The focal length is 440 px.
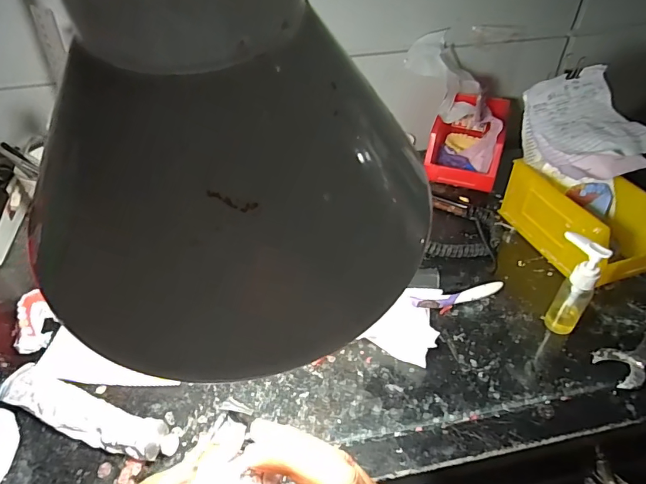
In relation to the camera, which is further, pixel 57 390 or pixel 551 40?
pixel 551 40

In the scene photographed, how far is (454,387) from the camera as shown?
42.3 centimetres

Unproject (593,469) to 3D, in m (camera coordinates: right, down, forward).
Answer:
(0.277, 0.232, 0.452)

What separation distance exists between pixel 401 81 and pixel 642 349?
20.24 inches

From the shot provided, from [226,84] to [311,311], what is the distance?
76mm

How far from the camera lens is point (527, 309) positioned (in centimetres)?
49.1

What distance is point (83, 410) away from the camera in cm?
38.5

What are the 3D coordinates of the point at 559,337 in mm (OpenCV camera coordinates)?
(250, 101, 466)

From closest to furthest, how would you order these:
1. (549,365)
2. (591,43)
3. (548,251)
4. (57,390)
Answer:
(57,390) → (549,365) → (548,251) → (591,43)

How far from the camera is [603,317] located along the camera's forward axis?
0.48m

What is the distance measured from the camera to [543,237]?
54.9 centimetres

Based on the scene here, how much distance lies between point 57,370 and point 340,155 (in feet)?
1.30

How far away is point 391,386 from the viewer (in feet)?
1.39

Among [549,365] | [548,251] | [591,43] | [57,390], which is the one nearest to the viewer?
[57,390]

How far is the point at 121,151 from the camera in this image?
12.8 cm

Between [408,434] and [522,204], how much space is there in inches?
13.25

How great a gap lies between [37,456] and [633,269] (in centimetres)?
63.0

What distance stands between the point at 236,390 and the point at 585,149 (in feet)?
1.47

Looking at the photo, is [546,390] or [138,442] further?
[546,390]

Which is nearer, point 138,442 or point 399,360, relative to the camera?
point 138,442

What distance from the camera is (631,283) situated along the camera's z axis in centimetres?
50.8

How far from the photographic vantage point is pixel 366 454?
379 mm

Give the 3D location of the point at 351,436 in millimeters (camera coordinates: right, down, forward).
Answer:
(26, 172, 391)
